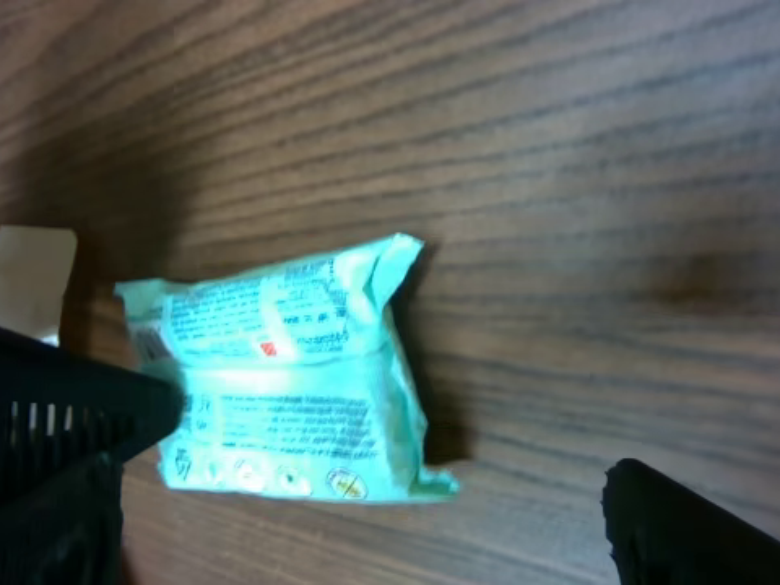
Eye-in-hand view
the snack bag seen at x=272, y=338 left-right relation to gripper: Left
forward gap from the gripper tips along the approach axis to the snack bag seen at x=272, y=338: 6 centimeters
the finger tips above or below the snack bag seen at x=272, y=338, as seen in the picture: Below
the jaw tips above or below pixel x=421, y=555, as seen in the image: Above
